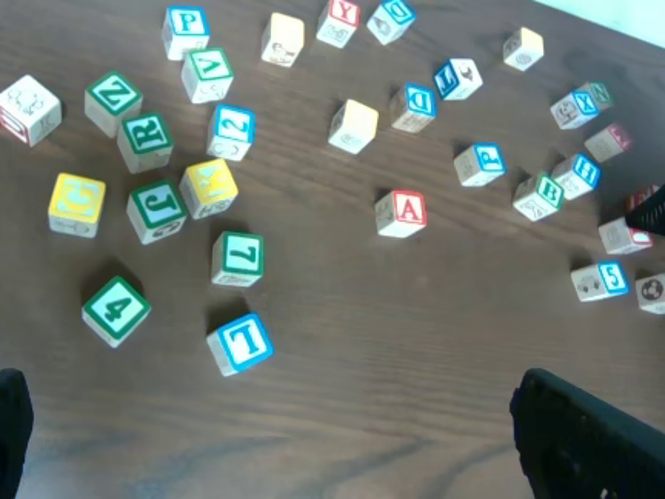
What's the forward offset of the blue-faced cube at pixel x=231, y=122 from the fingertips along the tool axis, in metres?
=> Roughly 0.306 metres ahead of the tips.
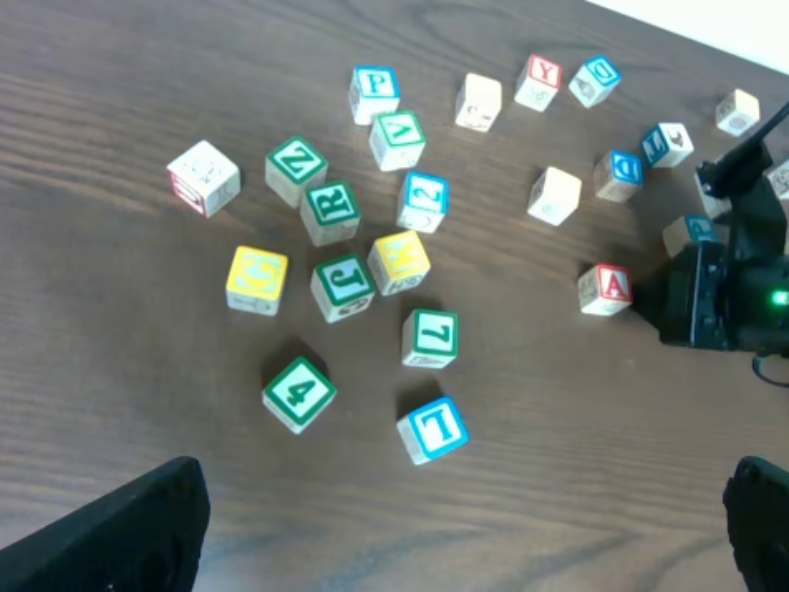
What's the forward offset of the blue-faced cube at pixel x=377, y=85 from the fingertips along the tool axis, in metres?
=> Roughly 0.362 metres ahead of the tips.
